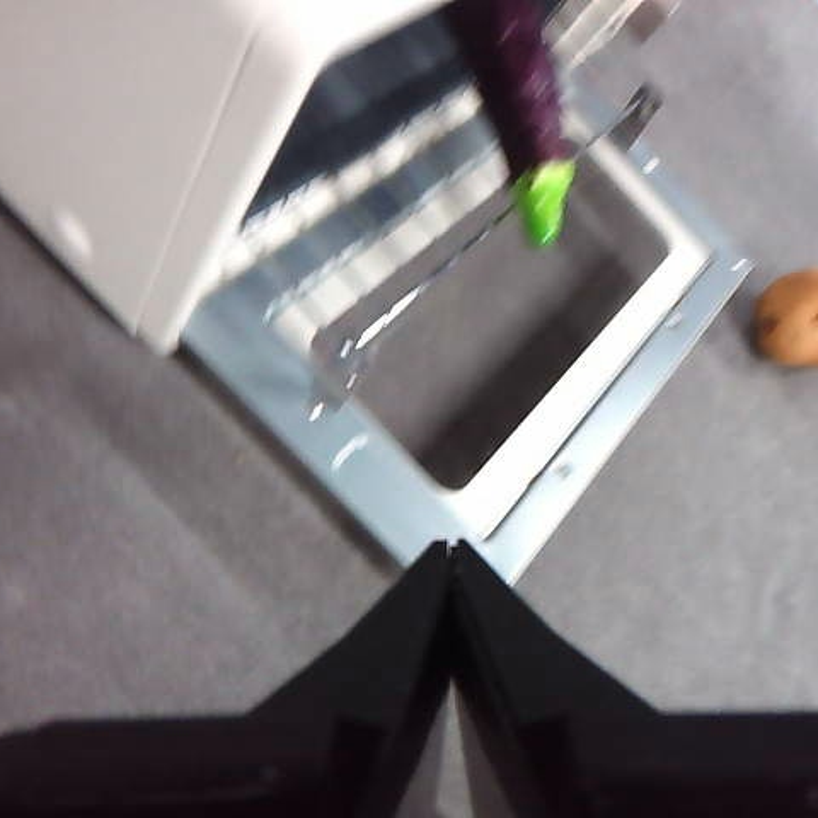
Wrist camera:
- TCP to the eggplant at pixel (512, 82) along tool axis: 24.1 cm
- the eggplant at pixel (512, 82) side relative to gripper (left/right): right
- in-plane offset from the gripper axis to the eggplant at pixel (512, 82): right by 2.5 cm, then up by 8.5 cm
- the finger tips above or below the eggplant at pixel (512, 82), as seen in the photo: below
